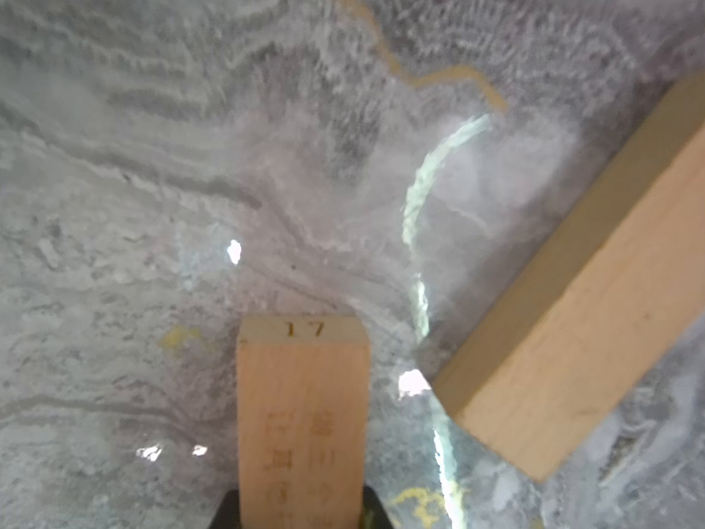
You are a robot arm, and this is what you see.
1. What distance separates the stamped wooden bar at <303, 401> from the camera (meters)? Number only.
0.072
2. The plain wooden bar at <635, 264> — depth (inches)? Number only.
3.0
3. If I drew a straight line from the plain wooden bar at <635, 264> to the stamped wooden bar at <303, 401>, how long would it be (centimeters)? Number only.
6.3
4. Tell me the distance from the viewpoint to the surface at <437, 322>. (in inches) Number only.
3.5
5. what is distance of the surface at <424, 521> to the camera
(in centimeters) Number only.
10.0
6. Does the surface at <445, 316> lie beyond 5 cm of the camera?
Yes
